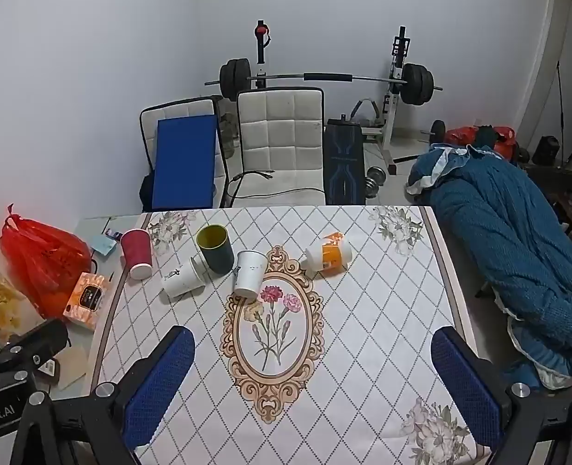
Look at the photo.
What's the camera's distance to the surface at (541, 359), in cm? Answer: About 72.0 cm.
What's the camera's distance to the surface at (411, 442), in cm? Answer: About 39.0 cm.
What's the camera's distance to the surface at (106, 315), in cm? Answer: About 61.2 cm.
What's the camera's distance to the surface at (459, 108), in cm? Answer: About 214.4 cm.
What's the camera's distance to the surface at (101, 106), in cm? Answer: About 91.4 cm.
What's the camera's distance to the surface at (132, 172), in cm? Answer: About 123.6 cm.
